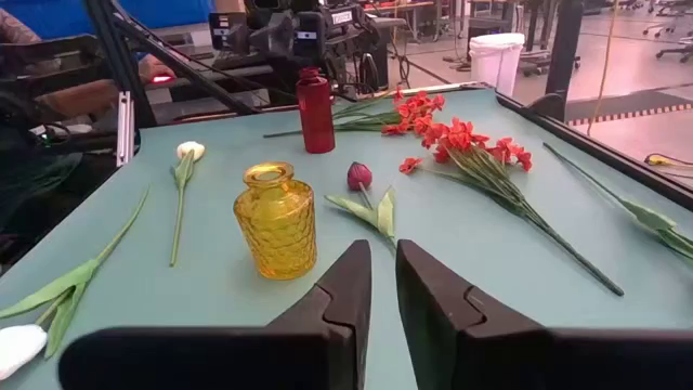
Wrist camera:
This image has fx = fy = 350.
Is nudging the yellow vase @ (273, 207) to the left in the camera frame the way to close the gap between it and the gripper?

no

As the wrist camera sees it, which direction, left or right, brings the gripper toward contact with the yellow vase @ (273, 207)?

left

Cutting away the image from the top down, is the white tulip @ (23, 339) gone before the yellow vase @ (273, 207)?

no

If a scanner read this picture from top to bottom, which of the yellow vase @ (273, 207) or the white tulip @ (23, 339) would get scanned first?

the yellow vase

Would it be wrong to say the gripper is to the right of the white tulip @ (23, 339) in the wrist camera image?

no

